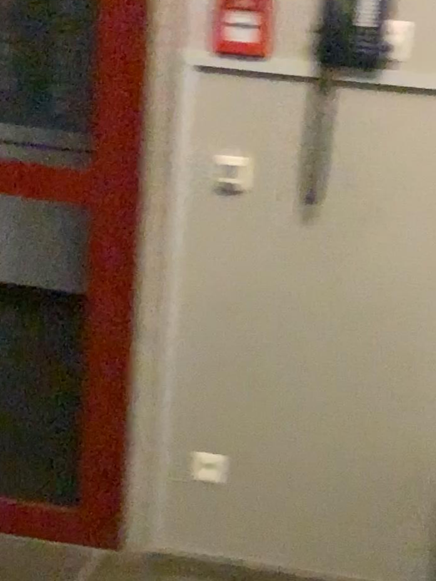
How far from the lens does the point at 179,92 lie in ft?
8.37

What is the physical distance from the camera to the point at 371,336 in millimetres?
2590

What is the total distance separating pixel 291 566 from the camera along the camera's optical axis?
9.10 feet

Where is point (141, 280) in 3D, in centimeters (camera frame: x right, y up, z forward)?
(-20, 2, 267)

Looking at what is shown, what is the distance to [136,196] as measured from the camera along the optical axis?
263cm

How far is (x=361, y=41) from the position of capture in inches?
94.5

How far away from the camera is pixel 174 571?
9.22 ft

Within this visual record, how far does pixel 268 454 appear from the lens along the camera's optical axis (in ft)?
8.90

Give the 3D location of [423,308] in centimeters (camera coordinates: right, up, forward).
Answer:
(52, -5, 255)

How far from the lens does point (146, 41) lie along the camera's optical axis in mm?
2554

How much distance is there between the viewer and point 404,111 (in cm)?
246

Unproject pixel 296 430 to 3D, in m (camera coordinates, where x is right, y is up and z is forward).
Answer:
(0.21, -0.38, 2.68)
